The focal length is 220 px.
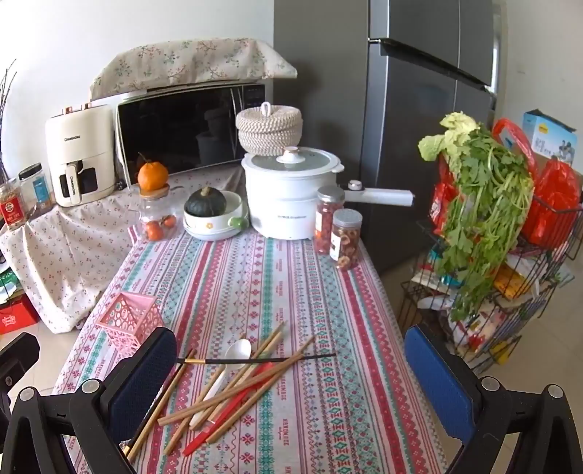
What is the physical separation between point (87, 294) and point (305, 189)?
2.408 ft

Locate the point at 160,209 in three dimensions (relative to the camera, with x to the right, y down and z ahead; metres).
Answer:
(-0.348, -0.094, 0.647)

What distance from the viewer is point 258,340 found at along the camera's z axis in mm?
422

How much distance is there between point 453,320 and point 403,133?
21.70 inches

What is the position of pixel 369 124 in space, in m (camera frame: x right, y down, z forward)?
(0.212, -0.338, 0.681)

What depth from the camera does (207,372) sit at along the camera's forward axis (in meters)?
0.365

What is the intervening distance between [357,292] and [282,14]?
1067 millimetres

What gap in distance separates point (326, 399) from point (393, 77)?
0.737 m

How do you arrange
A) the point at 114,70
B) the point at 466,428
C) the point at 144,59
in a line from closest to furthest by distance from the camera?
the point at 466,428 < the point at 114,70 < the point at 144,59

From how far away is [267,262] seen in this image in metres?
0.592

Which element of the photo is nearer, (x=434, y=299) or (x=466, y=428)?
(x=466, y=428)

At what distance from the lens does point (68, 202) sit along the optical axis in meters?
0.609

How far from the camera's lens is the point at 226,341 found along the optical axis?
0.416 m

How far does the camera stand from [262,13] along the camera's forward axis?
828mm

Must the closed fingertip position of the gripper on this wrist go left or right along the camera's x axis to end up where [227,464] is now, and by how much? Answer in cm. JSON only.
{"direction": "left", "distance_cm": 8.1}

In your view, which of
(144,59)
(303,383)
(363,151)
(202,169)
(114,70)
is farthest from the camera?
(202,169)

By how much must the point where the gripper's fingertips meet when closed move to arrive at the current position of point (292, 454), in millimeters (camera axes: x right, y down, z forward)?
(-2, 218, 129)

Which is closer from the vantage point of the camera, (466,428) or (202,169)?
(466,428)

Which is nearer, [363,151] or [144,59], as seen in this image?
[144,59]

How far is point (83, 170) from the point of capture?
0.598 metres

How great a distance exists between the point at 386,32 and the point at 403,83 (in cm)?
15.8

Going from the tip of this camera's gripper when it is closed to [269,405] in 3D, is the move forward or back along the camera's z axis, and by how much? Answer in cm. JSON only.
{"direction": "forward", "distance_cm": 19.3}

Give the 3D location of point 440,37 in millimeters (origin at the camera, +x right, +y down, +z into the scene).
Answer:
(479, -676, 584)

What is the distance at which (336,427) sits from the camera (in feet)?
0.944

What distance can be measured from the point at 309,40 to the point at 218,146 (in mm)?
495

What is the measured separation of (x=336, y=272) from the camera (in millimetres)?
570

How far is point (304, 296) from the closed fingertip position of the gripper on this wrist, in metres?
0.385
